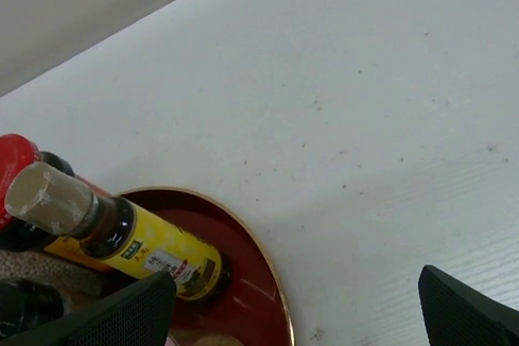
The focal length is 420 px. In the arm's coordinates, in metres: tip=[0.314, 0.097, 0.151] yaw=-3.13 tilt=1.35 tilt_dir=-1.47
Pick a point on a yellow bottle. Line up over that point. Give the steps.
Yellow bottle: pixel (127, 236)
Spot straight below the gripper: (383, 340)
Offset right in the picture ~ -0.111 m
Offset up in the picture ~ 0.046 m
Picture right, in the arm's axes = (cos(yaw), sin(yaw)) = (cos(-3.13), sin(-3.13)) = (-1.000, -0.012)
Picture up, in the arm's axes = (-sin(yaw), cos(yaw)) = (0.012, -1.000)
Move = offset right * picture right + offset up * picture up = -0.111 * (-1.000, -0.012) + 0.046 * (0.012, -1.000) = (0.112, -0.045) m
Goal = tip + move = (0.314, 0.097) + (0.112, -0.045) = (0.426, 0.052) m
Distance to move = sqrt(0.112**2 + (-0.045)**2) = 0.121 m
Lined up to begin with (within 0.02 m)? 0.121 >= 0.02, so no
